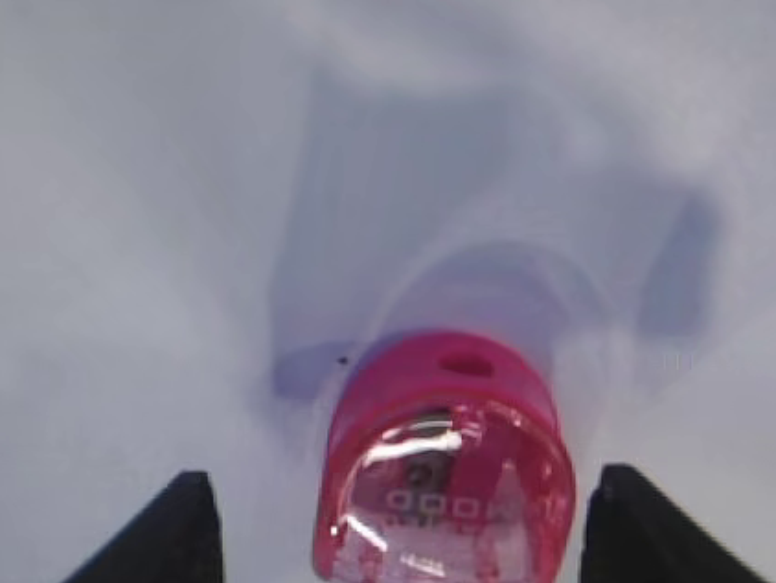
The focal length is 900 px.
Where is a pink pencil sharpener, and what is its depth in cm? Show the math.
Location: (445, 510)
Edge pixels: (328, 452), (573, 487)
Size in pixels = √((573 − 328)² + (487 − 452)²) = 247 px
True size ≈ 3.6 cm
Distance from the camera = focal length × true size ÷ size in pixels = 900 × 3.6 ÷ 247 = 13.1 cm
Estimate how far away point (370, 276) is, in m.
0.132
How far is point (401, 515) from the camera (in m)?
0.129
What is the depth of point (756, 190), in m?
0.127
